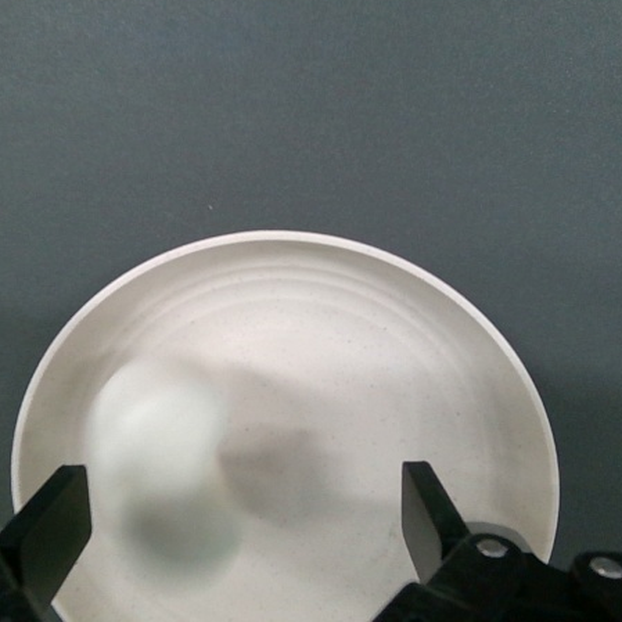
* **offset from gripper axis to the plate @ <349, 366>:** 3.6 cm right; 3.2 cm up
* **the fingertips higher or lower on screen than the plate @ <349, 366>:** lower
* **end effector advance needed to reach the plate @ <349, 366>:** 4.2 cm
